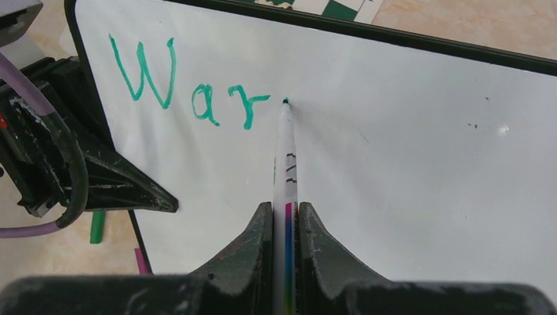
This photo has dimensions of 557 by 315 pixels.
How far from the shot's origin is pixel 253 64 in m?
0.180

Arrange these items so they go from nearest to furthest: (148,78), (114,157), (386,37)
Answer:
1. (386,37)
2. (148,78)
3. (114,157)

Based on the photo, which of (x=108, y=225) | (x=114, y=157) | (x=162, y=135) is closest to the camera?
(x=162, y=135)

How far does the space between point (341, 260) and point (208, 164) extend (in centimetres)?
16.4

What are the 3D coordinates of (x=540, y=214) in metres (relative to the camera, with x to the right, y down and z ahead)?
(0.153, 0.033, 0.187)

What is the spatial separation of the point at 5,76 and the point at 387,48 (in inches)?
6.65

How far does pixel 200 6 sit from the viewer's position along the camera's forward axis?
0.169 m

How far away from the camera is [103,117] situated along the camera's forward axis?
23.5cm

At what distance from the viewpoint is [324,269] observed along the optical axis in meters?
0.075

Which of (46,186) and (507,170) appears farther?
(46,186)

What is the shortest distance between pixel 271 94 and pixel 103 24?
0.100 metres

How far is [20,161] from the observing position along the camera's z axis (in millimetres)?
238

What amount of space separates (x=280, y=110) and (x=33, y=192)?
0.191m

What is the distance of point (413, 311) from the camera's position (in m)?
0.031

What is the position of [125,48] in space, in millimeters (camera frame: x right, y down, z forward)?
(-85, -61, 196)

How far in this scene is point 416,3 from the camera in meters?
0.389

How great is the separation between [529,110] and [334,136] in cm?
9.9

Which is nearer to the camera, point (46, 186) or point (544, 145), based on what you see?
point (544, 145)

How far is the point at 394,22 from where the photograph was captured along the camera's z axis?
39.0 cm

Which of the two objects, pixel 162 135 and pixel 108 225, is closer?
pixel 162 135

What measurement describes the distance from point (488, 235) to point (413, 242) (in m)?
0.047

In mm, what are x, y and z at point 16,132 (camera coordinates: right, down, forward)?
(-161, -15, 218)

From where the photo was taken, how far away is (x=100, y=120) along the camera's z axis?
237 mm
